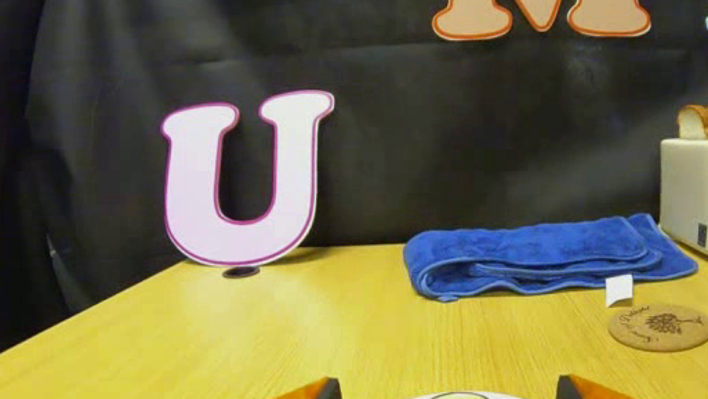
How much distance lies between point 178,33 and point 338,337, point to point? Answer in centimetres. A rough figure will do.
Roughly 62 cm.
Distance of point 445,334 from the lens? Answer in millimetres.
Roughly 349 mm.
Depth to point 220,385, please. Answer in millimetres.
Roughly 295 mm.
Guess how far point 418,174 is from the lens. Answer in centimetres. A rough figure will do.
Roughly 65 cm.
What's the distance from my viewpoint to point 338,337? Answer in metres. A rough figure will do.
Roughly 0.37 m.
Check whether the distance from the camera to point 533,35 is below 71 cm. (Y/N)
Y.
